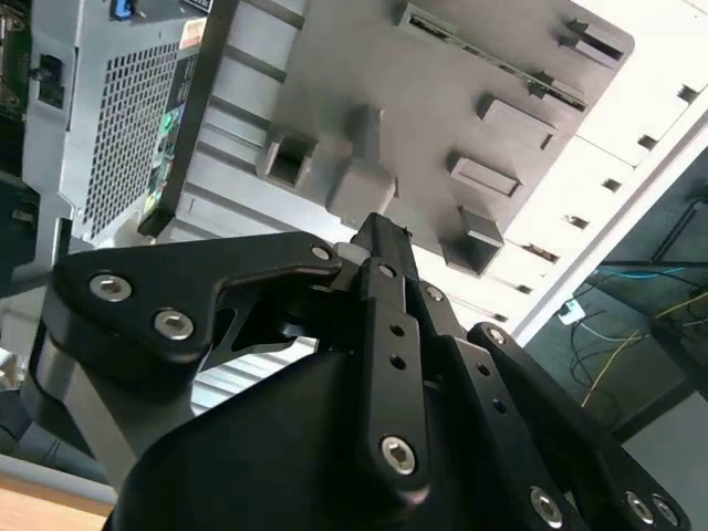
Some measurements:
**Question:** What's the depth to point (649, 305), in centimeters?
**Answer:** Its depth is about 136 cm.

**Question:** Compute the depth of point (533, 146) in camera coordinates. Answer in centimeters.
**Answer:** It's roughly 33 cm from the lens.

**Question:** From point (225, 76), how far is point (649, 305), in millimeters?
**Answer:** approx 1488 mm

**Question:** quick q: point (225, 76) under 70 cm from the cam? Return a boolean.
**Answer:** true

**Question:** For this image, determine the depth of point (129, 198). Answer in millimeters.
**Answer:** Roughly 293 mm.

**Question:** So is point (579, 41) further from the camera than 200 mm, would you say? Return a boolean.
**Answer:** true

